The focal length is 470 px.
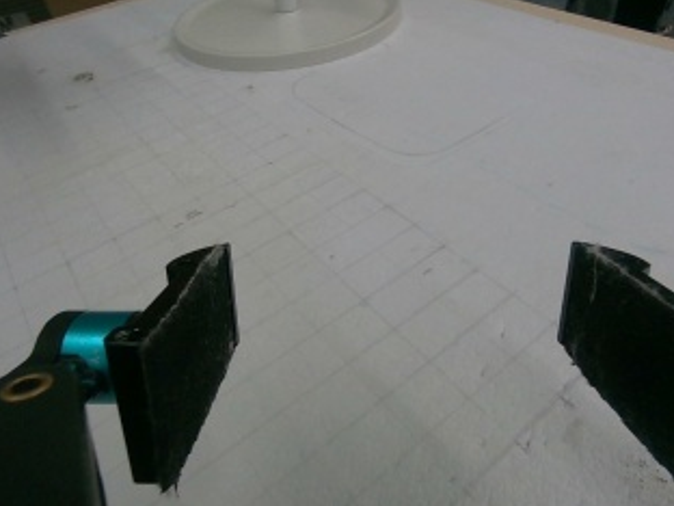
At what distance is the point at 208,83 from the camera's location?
36.5 centimetres

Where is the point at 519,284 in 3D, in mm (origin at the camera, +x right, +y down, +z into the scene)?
(76, 13, 194)

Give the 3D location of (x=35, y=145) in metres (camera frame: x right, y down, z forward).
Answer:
(-0.204, -0.073, 0.322)

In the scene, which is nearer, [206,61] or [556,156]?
[556,156]

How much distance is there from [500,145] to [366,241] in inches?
4.18

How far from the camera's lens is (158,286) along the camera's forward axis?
0.22 metres

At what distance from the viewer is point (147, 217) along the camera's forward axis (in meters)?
0.25

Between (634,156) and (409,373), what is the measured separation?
18.0cm

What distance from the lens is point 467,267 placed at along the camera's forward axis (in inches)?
8.03

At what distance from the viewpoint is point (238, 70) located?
37.3cm

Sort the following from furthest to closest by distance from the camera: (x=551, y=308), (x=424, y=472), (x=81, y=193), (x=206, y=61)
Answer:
(x=206, y=61)
(x=81, y=193)
(x=551, y=308)
(x=424, y=472)

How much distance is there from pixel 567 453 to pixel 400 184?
0.15 metres

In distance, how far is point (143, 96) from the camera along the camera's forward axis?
1.181 ft

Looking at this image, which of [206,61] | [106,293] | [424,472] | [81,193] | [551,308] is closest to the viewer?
[424,472]

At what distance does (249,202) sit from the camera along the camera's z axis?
253mm

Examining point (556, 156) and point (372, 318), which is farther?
point (556, 156)

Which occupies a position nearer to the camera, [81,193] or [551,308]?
[551,308]

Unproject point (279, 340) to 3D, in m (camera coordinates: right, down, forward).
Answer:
(-0.023, 0.035, 0.187)

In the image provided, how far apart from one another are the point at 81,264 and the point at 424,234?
167 millimetres

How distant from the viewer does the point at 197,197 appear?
26.1 cm

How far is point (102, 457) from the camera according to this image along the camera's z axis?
0.16 meters

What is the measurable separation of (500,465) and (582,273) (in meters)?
0.08

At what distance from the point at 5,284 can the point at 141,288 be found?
0.233ft
